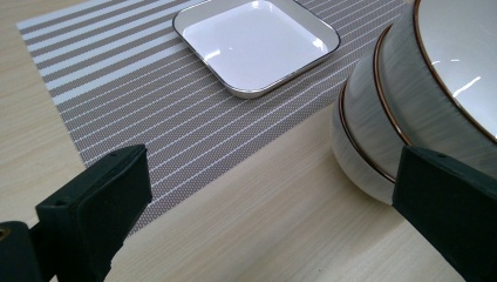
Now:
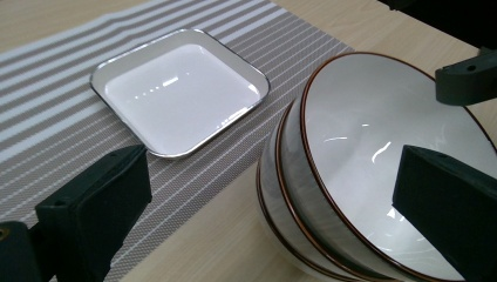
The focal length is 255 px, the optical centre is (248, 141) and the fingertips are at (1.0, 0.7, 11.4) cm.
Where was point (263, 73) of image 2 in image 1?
[334, 29]
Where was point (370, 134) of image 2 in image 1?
[460, 69]
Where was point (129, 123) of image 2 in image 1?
[207, 63]
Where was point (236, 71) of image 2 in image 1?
[304, 26]
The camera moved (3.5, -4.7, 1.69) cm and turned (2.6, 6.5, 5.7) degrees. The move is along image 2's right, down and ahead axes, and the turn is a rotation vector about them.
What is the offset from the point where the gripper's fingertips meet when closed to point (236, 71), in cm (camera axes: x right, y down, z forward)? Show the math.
In image 1: (304, 26)
Lens distortion: small
With the camera's turn undone = (304, 26) rotated by (-2.6, -6.5, -5.7) degrees = (263, 38)
Parallax in y = 38 - 71 = -33 px
Pixels from centre = 38 - 141 = -103 px
Depth = (focal length * move down - pixels from centre * move ahead) / parallax = (255 * (-4.7) - (-103) * 1.69) / (-33) = (-1198.5 - (-174.07)) / (-33) = -1024.43 / (-33) = 31.0 cm
Right of the camera = (x - centre x) * depth / focal length = (236 - 248) * 31.0 / 255 = -1.5 cm
Down from the camera = (y - centre y) * depth / focal length = (71 - 141) * 31.0 / 255 = -8.5 cm
Offset = (right, down, depth) - fingertips = (-1.5, -8.5, 31.0) - (1.0, 0.7, 11.4) = (-2.5, -9.2, 19.6) cm
Between the fingers? no
